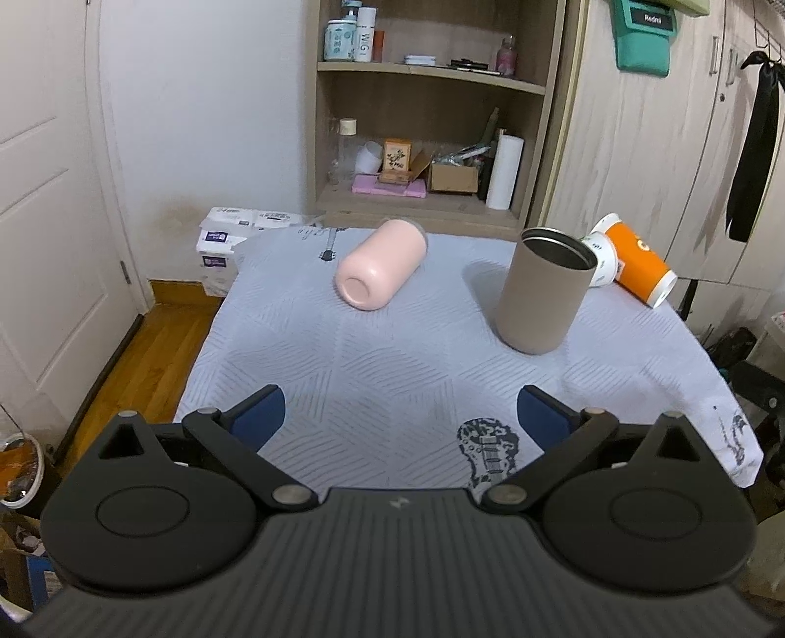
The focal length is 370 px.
Would shifting the pink cup at (380,265) a little to the left in the picture bring it closer to the tan cup at (545,289) there?
A: no
B: yes
A: no
In Hebrew reading order, which of the tan cup at (545,289) or the pink cup at (380,265) would be read last?
A: the tan cup
B: the pink cup
B: the pink cup
